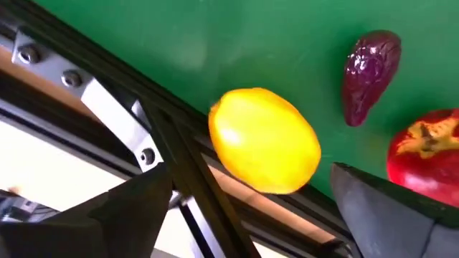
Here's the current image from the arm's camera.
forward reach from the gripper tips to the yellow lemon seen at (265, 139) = 0.012 metres
